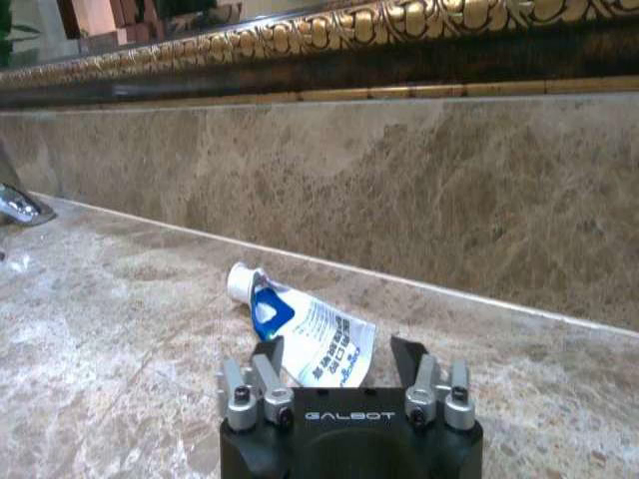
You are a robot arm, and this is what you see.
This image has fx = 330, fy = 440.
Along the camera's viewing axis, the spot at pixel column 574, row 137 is 0.21 m out.
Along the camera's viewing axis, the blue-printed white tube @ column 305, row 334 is 0.25 m out.
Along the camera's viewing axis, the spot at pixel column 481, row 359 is 0.23 m out.
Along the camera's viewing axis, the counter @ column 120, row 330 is 0.29 m out.
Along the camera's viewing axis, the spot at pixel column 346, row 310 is 0.28 m out.
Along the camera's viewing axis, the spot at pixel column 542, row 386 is 0.20 m out.
